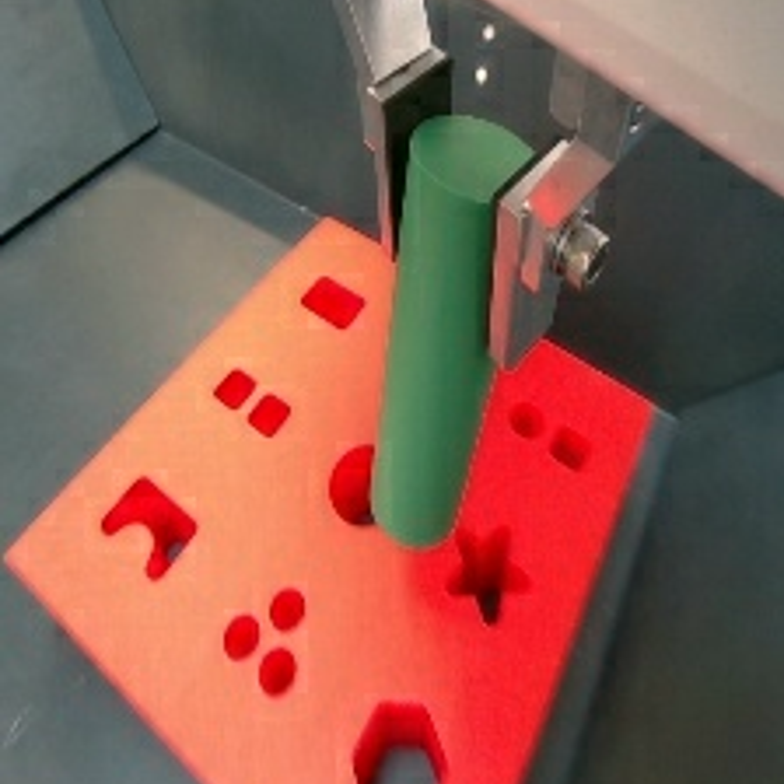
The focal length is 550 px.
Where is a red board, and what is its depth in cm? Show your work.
Pixel: (222, 561)
Edges: (182, 365), (547, 713)
Size in the image = √((547 − 182)² + (713 − 365)²) = 504 px
Physical size ≈ 22.9 cm
Depth = focal length × physical size / size in the image = 550 × 22.9 / 504 = 25.0 cm
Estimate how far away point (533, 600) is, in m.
0.24
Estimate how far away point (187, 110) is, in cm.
47.9
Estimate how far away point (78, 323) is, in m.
0.39
